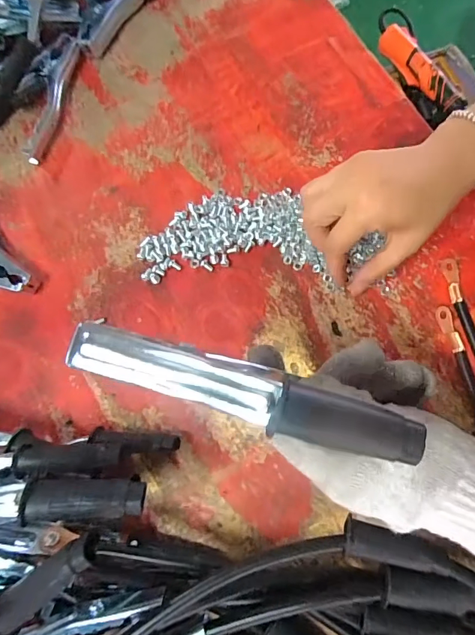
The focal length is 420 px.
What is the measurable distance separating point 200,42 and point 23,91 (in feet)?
0.609

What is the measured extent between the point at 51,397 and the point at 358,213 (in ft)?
0.893

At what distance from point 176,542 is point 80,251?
248 millimetres

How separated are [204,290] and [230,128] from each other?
168 millimetres

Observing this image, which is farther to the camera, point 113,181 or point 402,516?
point 113,181

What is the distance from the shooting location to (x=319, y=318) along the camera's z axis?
337 millimetres

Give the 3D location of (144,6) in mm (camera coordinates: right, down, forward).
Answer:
(-98, -341, 448)

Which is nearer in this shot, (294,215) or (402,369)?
(402,369)

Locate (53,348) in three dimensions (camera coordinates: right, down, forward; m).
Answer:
(-0.146, 0.021, 0.365)

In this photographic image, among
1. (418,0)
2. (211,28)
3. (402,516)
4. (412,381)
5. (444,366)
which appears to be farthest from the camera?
(418,0)

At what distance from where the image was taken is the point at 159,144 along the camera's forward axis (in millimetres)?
399

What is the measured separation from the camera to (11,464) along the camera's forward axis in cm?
28.3

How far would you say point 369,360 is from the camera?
0.734 feet

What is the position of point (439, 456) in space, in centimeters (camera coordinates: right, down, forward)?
(9.5, 6.3, 18.7)

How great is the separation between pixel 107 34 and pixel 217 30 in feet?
0.370

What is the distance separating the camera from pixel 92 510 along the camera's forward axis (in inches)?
9.55

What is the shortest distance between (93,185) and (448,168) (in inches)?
11.89

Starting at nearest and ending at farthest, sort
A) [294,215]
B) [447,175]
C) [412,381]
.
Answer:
[412,381]
[447,175]
[294,215]

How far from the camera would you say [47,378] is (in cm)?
35.8

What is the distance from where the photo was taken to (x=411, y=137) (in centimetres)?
35.9

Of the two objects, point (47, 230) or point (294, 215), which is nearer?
point (294, 215)

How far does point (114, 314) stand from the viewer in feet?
1.184

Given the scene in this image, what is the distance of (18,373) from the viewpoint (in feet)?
1.196
